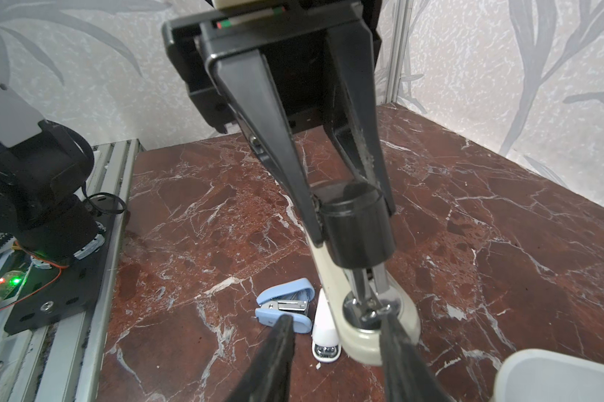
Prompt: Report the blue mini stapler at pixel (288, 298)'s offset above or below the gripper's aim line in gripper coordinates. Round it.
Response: down: 0.13m

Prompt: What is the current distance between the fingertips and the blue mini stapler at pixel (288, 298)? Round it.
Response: 0.19m

